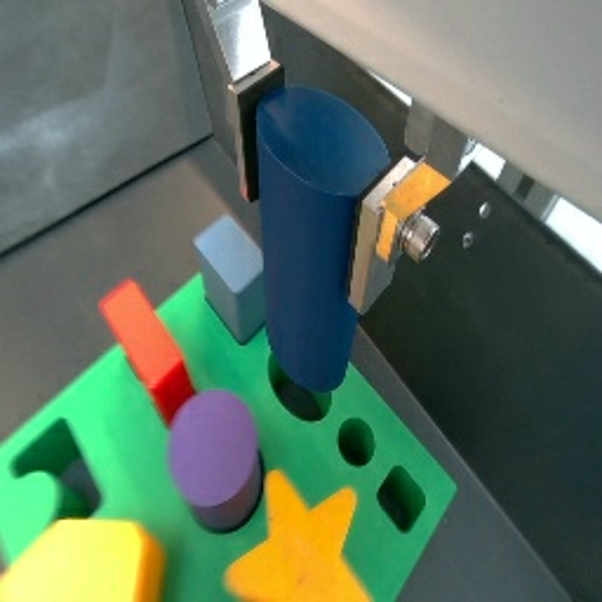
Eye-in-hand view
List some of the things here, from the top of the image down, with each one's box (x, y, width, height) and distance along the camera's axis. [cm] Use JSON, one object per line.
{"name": "light blue block", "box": [195, 216, 71, 127], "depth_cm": 25.7}
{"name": "green block", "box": [0, 277, 456, 325], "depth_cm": 25.8}
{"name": "red rectangular block", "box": [99, 280, 96, 146], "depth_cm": 22.6}
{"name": "purple cylinder", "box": [169, 390, 92, 141], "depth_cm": 20.4}
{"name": "orange star block", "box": [226, 470, 143, 132], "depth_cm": 13.6}
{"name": "yellow hexagon block", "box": [0, 520, 165, 82], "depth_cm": 17.6}

